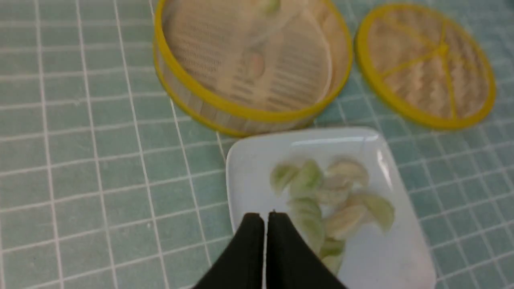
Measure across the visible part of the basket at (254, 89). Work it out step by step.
Physical span ≈ 25.0 cm
Edges: (156, 68), (350, 68)
Apparent span = 350 - 156 = 194 px
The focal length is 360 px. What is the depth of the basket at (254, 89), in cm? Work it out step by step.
Depth = focal length · physical span / apparent span = 360 · 25.0 / 194 = 46.4 cm
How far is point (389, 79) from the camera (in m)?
0.561
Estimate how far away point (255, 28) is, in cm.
51.9
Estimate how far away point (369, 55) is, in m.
0.575
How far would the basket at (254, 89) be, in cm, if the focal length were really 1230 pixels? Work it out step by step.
Depth = focal length · physical span / apparent span = 1230 · 25.0 / 194 = 158.5 cm
